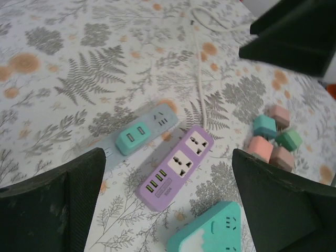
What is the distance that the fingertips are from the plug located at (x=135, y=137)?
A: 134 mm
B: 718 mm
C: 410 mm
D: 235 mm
A: 134 mm
